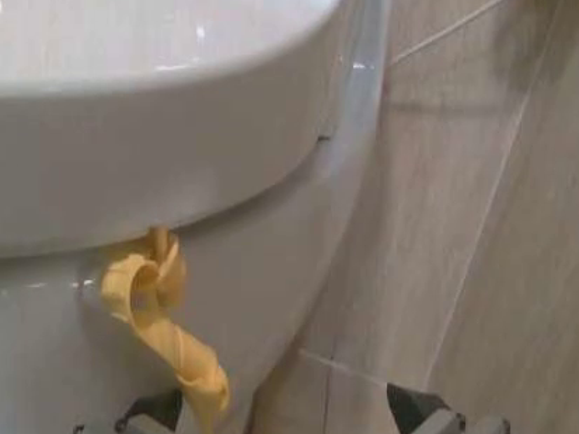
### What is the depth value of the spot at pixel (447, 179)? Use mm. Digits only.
694

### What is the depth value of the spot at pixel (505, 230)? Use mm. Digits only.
706

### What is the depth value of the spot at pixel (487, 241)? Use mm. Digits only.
717

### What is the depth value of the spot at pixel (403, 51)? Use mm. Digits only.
716

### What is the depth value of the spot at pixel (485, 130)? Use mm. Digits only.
679

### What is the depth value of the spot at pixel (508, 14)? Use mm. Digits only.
674

